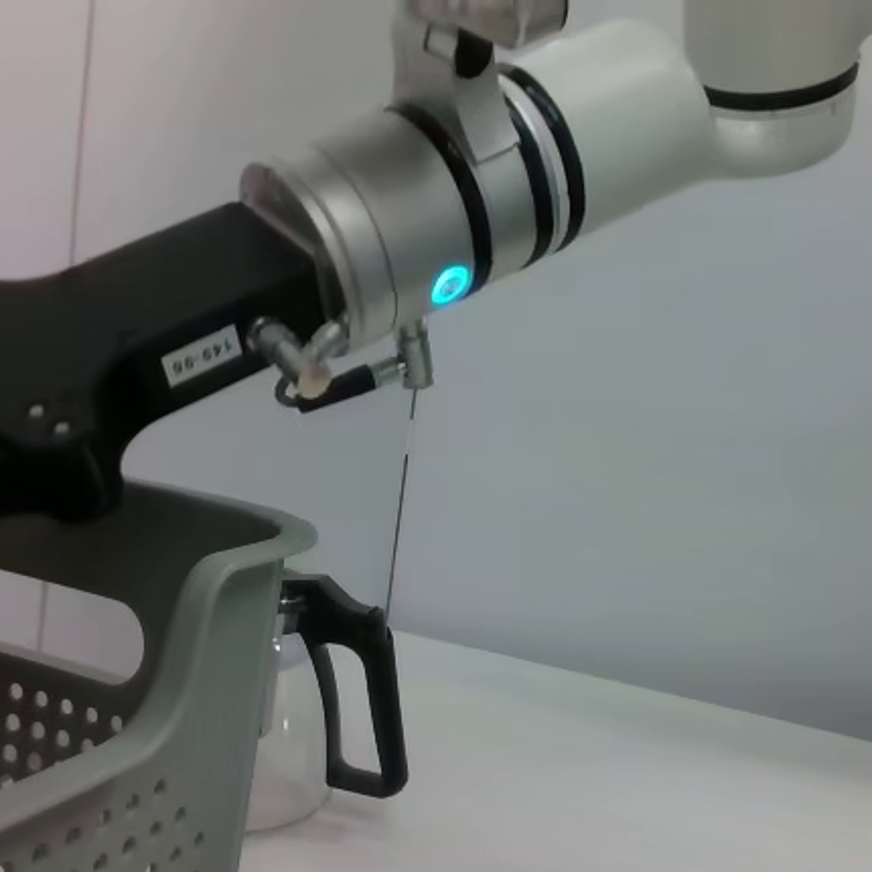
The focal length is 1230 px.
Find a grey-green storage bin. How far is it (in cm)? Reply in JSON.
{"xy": [55, 810], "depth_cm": 23.8}
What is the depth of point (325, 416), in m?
0.860
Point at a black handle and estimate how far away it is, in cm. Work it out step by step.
Position in the image: (325, 617)
Edge pixels: (321, 576), (385, 798)
Apparent span = sqrt((385 - 321)^2 + (798 - 576)^2) = 231 px
Physical span: about 11.5 cm
Distance = focal length * physical span / apparent span = 1230 * 11.5 / 231 = 61.2 cm
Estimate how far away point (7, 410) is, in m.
0.330
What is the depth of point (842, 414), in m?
0.898
